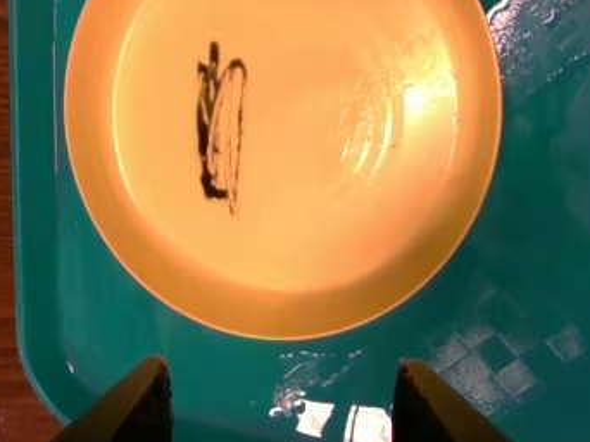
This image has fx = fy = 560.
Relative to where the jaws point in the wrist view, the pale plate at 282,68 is 1.7 cm up.
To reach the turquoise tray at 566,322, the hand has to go right.
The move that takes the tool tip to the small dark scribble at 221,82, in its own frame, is 2.7 cm to the left, 1.0 cm up and 17.1 cm forward.
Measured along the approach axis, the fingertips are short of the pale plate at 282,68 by 16.5 cm.
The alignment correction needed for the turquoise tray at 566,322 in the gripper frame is 11.1 cm to the right and 6.7 cm down.
